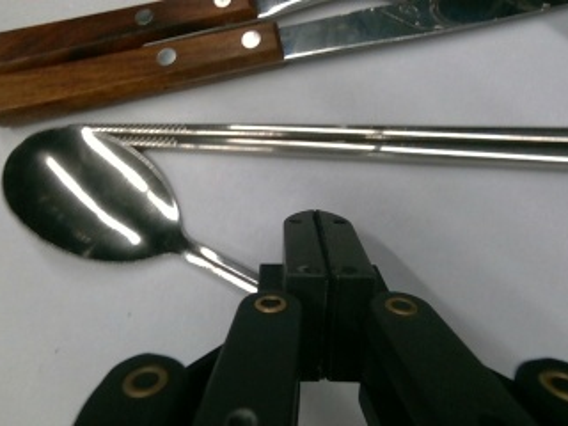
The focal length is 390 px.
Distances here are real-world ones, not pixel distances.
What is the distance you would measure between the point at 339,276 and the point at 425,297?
0.158ft

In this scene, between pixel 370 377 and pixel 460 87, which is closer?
pixel 370 377

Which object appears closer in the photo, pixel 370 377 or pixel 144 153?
pixel 370 377

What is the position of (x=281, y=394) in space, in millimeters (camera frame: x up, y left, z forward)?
(-23, 0, 49)

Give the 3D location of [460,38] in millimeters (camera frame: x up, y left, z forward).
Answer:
(58, -59, 129)

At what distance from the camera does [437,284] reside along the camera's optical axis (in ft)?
0.356

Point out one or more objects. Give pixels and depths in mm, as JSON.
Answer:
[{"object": "steel chopsticks", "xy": [396, 141], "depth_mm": 119}, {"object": "metal spoon", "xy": [89, 194], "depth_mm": 115}]

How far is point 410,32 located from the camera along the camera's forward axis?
0.413ft

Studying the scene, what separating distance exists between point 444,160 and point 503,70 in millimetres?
38

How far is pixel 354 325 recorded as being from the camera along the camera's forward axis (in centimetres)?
7.3

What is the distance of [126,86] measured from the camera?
11.9 cm

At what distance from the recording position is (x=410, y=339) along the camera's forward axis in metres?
0.060

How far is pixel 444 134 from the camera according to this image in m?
0.119

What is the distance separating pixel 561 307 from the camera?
0.105m

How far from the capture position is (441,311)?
0.351 ft

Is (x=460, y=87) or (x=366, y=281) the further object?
(x=460, y=87)

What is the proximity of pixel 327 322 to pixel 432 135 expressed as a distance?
7.3 centimetres
